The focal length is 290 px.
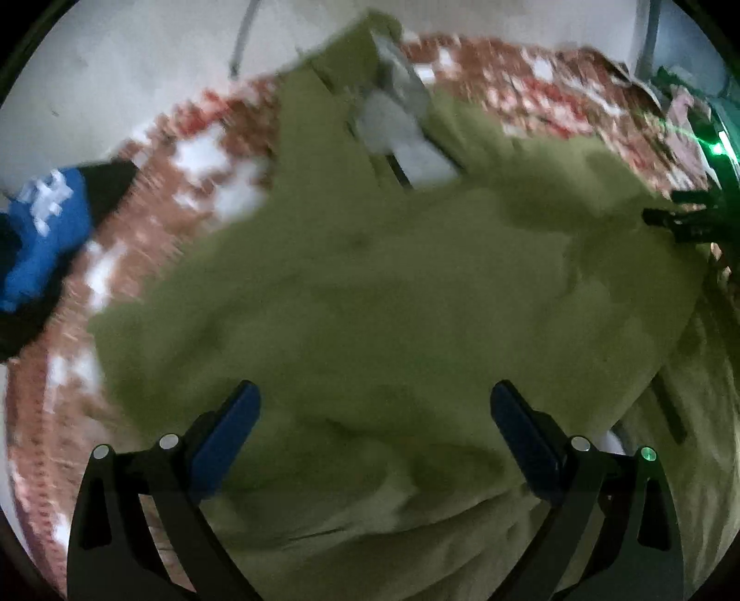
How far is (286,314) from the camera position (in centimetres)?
17.1

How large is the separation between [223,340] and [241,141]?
1.026ft

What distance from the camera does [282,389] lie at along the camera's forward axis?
0.153 m

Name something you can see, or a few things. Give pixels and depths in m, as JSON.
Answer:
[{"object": "floral blanket", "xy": [184, 184], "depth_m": 0.303}, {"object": "large olive-green jacket", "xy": [393, 296], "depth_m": 0.179}]

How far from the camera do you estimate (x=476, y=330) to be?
0.556ft

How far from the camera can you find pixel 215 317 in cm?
17.0

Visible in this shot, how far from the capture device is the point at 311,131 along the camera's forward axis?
264 millimetres

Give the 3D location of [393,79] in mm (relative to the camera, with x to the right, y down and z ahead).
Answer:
(26, -325, 315)

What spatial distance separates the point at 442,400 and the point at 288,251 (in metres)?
0.139

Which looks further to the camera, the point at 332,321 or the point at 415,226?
the point at 415,226

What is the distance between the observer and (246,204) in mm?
263

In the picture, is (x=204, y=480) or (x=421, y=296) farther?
(x=421, y=296)

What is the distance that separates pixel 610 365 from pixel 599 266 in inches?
3.36

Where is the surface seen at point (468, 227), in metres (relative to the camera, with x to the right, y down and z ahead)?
(0.069, -0.058, 0.197)

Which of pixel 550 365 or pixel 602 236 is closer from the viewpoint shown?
pixel 550 365

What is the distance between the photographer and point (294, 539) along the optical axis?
11.0cm

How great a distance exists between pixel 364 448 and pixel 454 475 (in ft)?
0.167

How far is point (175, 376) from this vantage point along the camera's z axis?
15.3cm
